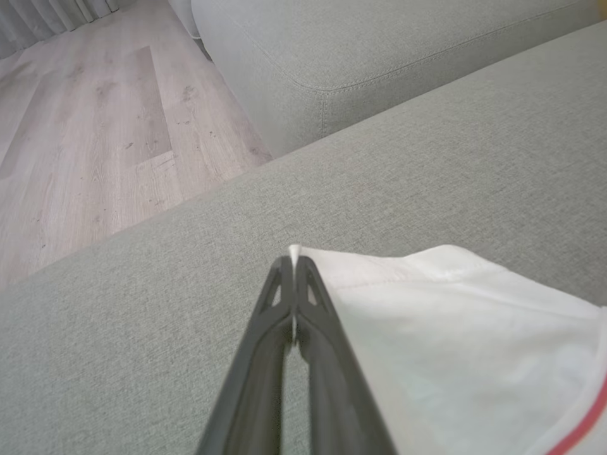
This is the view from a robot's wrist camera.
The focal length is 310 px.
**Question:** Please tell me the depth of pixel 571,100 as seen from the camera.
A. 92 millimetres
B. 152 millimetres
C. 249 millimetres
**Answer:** C

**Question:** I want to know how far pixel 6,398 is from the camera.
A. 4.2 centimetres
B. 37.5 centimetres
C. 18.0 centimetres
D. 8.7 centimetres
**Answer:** C

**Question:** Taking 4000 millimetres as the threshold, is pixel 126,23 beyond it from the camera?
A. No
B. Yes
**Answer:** A

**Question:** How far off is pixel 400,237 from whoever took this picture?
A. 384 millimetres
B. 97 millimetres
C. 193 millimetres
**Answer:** C

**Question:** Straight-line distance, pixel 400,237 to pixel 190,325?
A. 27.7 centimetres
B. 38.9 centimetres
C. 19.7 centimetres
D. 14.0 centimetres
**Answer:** D

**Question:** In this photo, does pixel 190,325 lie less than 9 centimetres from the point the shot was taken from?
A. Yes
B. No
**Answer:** B

